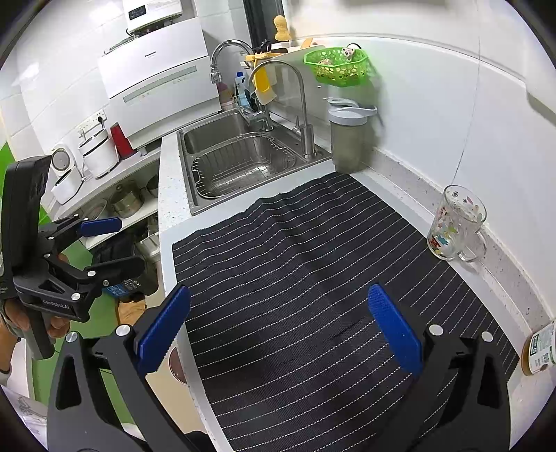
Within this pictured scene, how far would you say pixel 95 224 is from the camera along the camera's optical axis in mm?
178

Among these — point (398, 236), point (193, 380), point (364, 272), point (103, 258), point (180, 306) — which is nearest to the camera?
point (180, 306)

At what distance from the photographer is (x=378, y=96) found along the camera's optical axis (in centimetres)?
36.8

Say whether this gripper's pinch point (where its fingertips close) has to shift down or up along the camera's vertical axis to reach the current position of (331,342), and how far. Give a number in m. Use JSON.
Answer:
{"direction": "down", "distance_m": 0.123}

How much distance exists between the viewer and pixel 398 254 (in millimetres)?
324

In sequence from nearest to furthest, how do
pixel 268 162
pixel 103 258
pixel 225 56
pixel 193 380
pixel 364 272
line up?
pixel 193 380, pixel 364 272, pixel 268 162, pixel 225 56, pixel 103 258

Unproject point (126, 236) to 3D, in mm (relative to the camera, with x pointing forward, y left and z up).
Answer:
(1177, 1024, -79)

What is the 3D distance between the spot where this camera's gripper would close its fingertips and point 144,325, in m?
0.083

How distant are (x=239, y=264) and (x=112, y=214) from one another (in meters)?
1.448

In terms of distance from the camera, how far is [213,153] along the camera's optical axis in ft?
2.389

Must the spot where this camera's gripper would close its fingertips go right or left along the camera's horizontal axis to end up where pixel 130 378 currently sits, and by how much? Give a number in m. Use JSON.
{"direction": "left", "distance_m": 0.047}

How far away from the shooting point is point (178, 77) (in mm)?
764

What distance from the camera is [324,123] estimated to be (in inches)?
23.76

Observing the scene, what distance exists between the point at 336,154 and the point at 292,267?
0.962ft

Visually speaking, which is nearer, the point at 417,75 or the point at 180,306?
the point at 180,306

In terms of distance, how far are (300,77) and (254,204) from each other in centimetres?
31.8

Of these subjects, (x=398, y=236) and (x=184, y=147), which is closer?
(x=398, y=236)

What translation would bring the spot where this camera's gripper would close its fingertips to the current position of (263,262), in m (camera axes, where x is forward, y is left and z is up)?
(0.228, 0.026, -0.027)

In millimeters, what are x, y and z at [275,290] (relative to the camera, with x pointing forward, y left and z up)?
(319, 5, -101)

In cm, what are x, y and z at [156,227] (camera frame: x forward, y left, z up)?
(138.5, 88.5, -1.5)

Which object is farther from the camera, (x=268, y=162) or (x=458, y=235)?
(x=268, y=162)

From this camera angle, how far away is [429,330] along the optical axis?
62mm

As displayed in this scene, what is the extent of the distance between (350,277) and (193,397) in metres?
0.303

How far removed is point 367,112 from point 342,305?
37.2cm

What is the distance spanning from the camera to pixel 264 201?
445mm

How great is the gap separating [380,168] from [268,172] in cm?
41.8

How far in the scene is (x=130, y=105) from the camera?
2.407ft
